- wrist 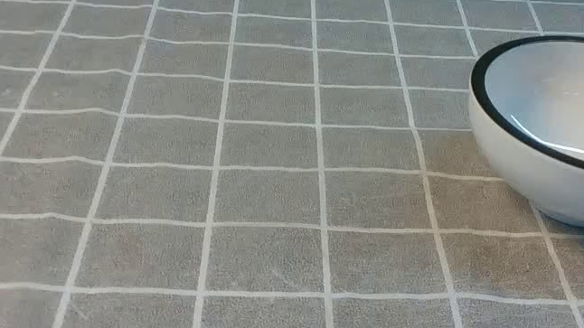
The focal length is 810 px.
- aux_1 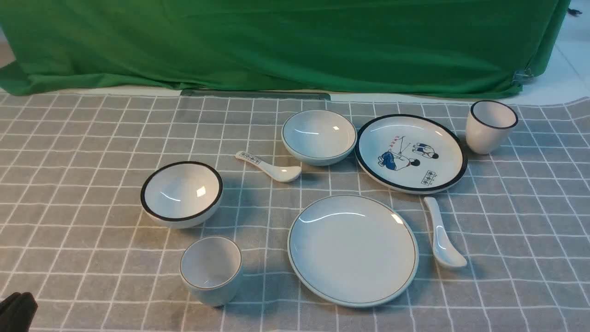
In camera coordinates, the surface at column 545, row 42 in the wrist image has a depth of 376mm.
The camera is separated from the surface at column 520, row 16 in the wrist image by 514mm.
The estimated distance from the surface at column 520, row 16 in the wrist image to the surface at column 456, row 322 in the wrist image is 277mm.
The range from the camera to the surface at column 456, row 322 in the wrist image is 301mm.
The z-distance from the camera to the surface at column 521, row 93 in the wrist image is 370mm.
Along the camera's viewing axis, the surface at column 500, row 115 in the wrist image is 319mm out.
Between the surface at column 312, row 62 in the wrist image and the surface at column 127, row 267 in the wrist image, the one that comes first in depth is the surface at column 127, row 267 in the wrist image.
